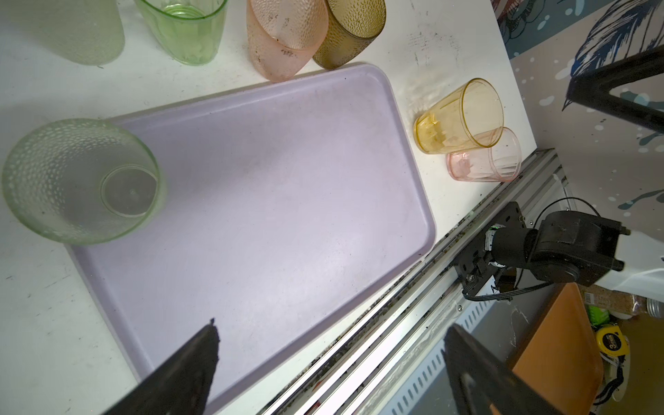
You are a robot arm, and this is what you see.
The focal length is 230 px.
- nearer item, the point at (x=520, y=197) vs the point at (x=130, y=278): the point at (x=130, y=278)
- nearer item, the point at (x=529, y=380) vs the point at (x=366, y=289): the point at (x=366, y=289)
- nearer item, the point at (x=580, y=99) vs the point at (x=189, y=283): the point at (x=580, y=99)
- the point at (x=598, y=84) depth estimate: 16.5 centimetres
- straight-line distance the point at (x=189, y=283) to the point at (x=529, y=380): 59.7 centimetres
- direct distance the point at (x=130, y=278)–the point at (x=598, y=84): 40.1 centimetres
